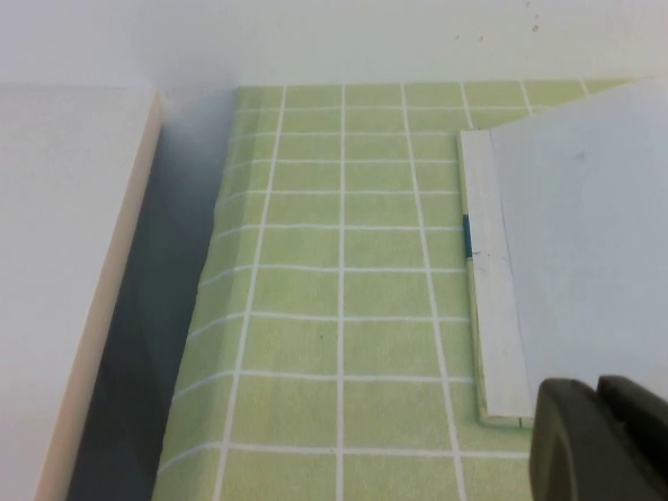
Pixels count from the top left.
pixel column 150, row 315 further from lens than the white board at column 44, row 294 Yes.
